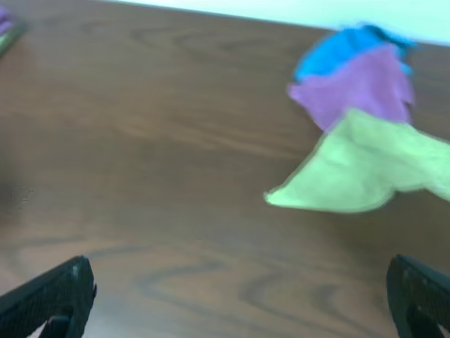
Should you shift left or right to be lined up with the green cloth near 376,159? Right for the green cloth near 376,159.
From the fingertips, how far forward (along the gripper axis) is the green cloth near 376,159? Around 0.353 meters to go.
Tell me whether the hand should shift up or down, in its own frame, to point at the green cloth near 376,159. It's down.
